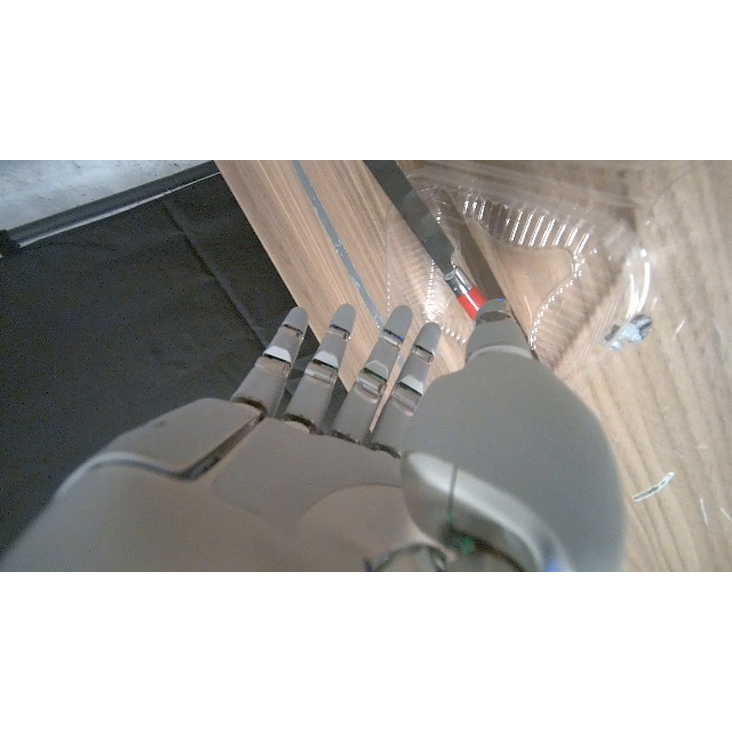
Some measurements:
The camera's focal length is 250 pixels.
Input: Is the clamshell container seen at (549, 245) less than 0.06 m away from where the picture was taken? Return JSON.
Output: {"estimate": false}
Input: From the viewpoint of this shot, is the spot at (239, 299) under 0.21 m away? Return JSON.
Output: {"estimate": false}
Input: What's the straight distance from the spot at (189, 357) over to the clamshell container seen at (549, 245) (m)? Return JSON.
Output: {"estimate_m": 0.535}
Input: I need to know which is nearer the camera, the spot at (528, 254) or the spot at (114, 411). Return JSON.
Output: {"estimate": "spot at (528, 254)"}
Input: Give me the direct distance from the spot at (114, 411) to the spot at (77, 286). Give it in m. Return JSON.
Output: {"estimate_m": 0.193}
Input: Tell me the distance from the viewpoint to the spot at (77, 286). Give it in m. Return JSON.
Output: {"estimate_m": 0.407}
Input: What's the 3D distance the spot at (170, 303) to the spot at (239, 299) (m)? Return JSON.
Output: {"estimate_m": 0.111}
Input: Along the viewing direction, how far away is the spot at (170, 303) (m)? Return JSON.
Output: {"estimate_m": 0.454}
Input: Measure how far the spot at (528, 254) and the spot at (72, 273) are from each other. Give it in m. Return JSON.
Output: {"estimate_m": 0.630}
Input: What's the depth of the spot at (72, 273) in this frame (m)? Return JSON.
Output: {"estimate_m": 0.406}
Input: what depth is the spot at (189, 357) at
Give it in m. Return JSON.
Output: {"estimate_m": 0.461}
